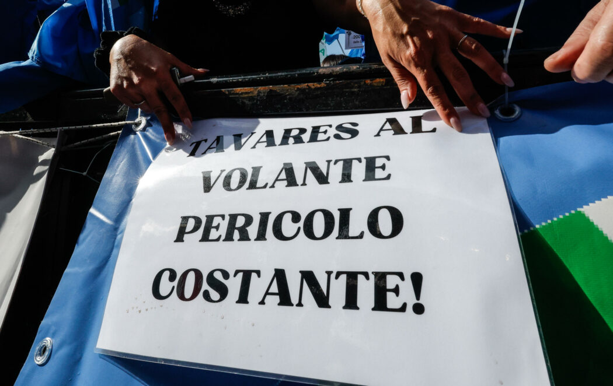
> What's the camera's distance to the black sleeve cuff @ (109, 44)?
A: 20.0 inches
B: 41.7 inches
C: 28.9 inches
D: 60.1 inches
A
